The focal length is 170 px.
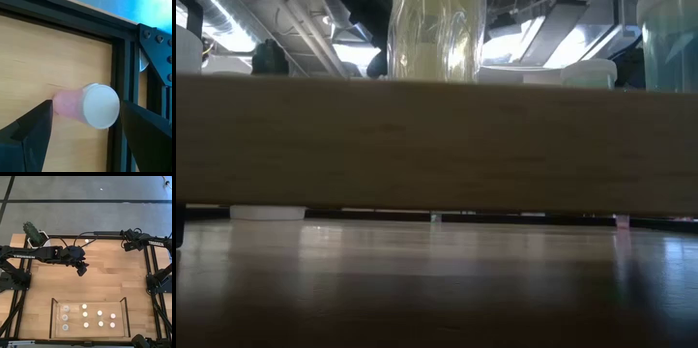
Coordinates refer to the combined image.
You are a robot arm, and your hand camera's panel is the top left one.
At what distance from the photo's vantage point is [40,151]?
3.22 inches

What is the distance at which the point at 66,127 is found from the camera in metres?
0.158

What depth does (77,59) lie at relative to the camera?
6.81 inches

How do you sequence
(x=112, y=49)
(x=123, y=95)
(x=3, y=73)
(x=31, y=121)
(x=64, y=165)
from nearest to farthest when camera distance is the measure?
(x=31, y=121) → (x=3, y=73) → (x=64, y=165) → (x=123, y=95) → (x=112, y=49)

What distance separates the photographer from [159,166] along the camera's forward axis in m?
0.070

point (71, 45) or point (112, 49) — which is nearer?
point (71, 45)

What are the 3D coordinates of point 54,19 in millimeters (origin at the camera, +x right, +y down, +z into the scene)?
(-29, -61, 148)

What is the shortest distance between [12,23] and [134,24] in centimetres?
12.9

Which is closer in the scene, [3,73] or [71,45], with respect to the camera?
[3,73]

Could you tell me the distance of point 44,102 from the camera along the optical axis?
0.104 m

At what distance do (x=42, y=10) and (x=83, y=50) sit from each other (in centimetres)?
5.8

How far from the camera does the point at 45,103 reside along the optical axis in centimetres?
10.4

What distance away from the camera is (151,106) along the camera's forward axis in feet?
0.679

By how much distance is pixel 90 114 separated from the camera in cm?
9.9

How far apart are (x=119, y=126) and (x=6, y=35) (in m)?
0.140

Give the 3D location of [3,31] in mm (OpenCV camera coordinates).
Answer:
(-71, -47, 136)

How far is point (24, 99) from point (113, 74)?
0.328 ft
